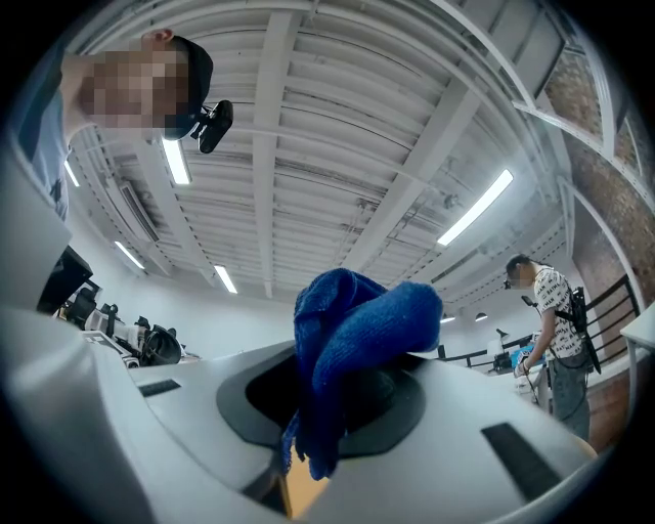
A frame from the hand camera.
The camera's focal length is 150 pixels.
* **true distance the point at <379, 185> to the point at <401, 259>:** 1.67 m.
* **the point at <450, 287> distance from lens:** 3.33 m.
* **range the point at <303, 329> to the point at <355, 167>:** 1.86 m.
